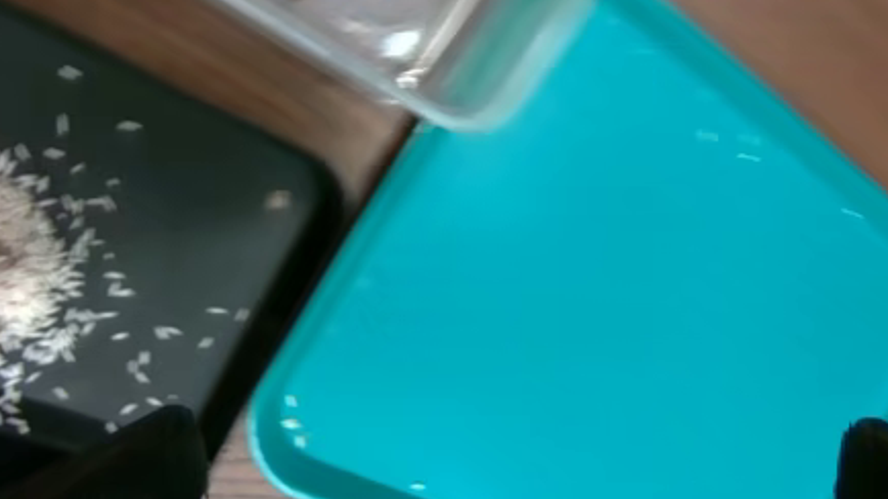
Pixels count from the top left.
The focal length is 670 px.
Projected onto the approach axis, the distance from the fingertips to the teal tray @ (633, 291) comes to 0.247 meters.
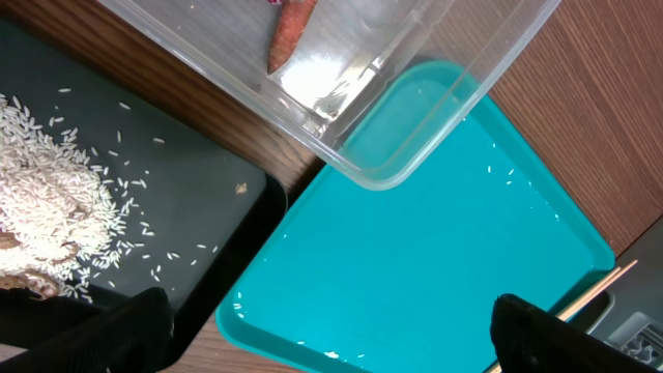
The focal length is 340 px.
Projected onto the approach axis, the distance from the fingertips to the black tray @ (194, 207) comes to 0.149 meters.
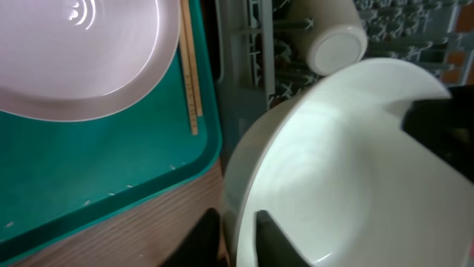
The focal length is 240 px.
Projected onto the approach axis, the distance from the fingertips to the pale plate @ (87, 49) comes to 0.151 meters.
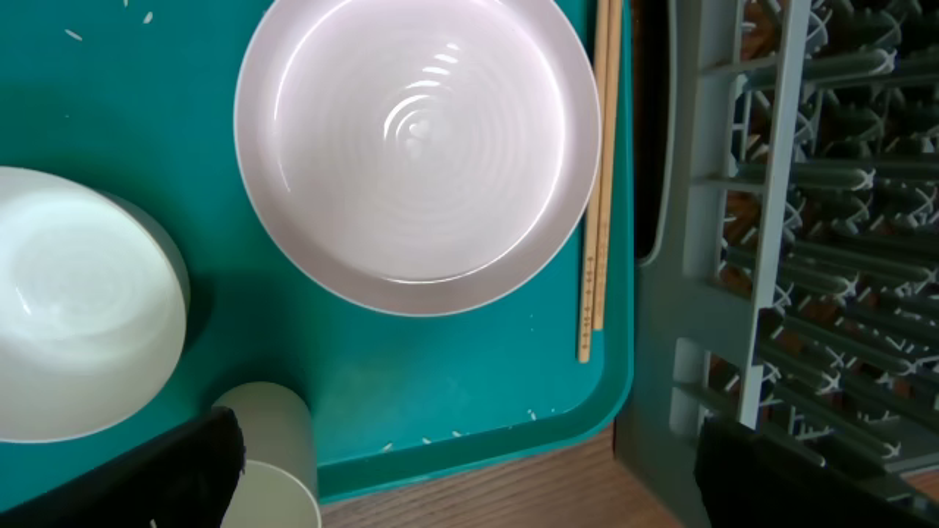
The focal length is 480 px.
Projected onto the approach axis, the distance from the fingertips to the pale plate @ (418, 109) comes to 0.193 meters.
